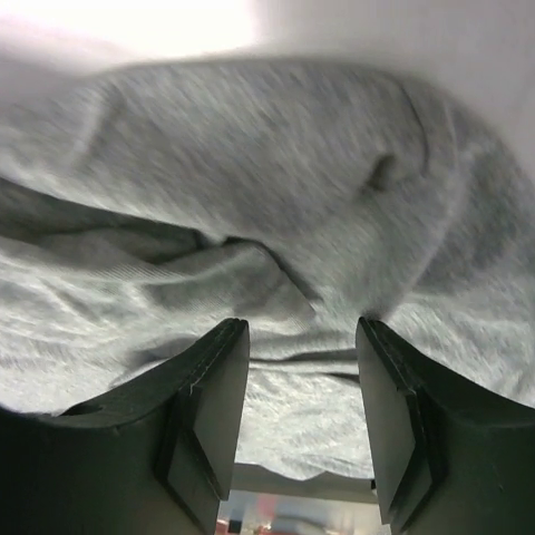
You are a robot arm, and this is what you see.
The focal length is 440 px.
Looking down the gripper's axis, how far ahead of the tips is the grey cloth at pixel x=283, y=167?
8 mm
